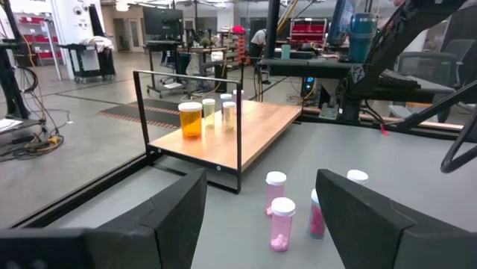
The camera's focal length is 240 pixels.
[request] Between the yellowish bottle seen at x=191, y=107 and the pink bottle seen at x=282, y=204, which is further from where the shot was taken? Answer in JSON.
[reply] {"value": "yellowish bottle"}
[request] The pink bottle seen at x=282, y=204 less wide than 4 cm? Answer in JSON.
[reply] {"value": true}
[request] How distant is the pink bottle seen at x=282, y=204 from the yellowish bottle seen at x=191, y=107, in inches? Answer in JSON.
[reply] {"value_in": 11.1}
